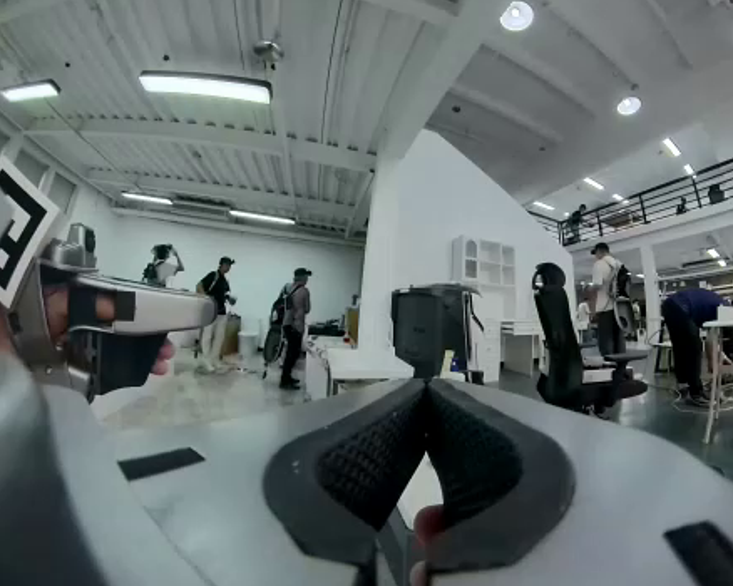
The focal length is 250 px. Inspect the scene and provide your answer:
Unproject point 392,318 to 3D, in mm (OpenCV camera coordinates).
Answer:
(224, 232, 2245)

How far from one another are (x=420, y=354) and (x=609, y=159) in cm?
688.5

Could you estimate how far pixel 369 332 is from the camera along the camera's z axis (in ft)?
7.442

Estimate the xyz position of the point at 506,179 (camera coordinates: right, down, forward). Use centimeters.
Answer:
(487.6, -400.8, 746.7)

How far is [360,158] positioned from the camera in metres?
2.754

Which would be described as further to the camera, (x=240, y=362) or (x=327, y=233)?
(x=327, y=233)

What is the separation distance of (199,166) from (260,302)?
2940 millimetres

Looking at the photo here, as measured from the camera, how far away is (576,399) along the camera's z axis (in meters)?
0.997

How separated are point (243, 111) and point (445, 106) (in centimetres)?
515.2

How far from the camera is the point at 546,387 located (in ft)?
3.881

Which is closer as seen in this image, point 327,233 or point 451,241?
point 451,241

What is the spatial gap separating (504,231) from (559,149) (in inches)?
188.22

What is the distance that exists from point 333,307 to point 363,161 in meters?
3.495

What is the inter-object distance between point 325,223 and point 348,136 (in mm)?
2849

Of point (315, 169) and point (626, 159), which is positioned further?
point (626, 159)

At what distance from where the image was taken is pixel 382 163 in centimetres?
234.6

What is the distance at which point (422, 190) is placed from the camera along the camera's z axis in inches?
130.66

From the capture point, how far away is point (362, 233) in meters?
5.232

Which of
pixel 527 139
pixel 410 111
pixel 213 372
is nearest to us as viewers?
pixel 410 111

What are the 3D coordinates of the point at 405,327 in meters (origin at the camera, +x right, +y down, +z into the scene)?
(0.313, 0.284, 2.055)

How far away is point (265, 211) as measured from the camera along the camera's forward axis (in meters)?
5.125

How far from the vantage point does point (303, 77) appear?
1.716 metres

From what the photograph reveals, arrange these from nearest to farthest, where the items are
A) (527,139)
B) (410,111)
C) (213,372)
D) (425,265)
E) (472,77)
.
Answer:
1. (410,111)
2. (425,265)
3. (213,372)
4. (472,77)
5. (527,139)
